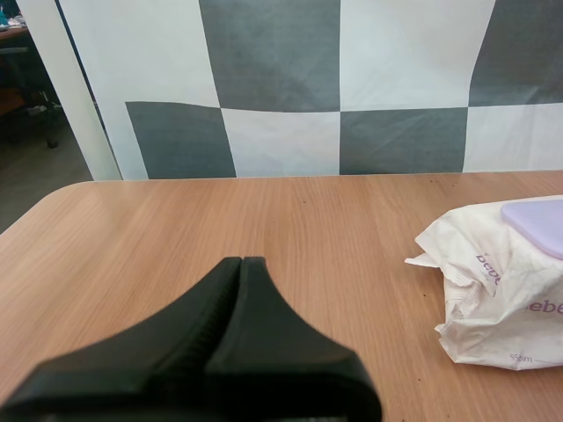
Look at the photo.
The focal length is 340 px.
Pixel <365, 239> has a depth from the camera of 13.3 inches.
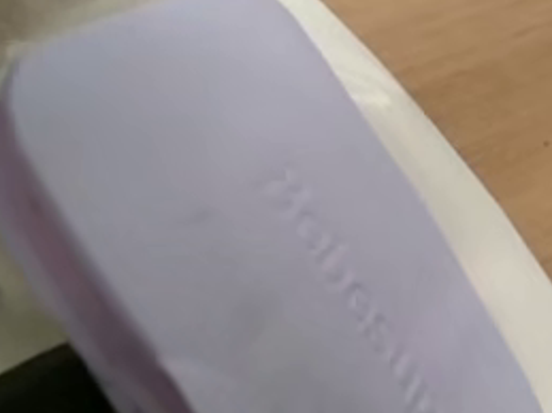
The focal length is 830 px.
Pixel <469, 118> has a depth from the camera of 9.8 inches.
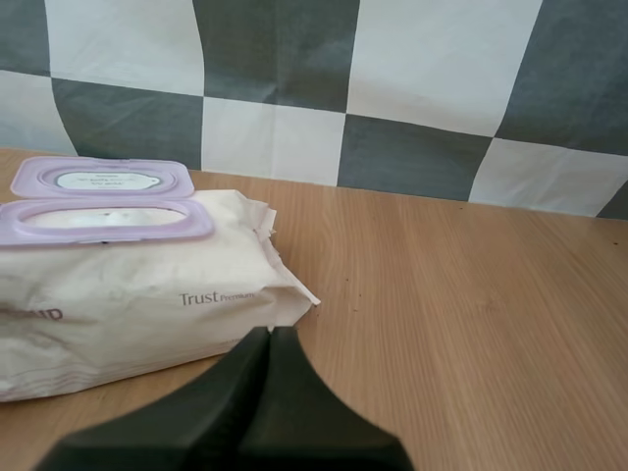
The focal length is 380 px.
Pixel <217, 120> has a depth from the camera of 16.5 inches.
